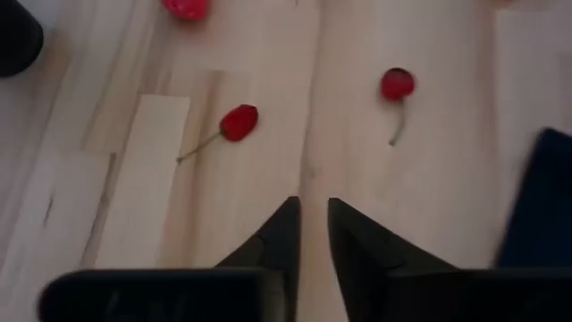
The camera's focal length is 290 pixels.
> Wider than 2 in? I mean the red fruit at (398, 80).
no
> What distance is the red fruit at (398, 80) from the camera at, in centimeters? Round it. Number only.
20
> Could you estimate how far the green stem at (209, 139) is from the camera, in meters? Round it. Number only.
0.22
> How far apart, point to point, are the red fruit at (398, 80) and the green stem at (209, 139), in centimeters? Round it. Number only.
14
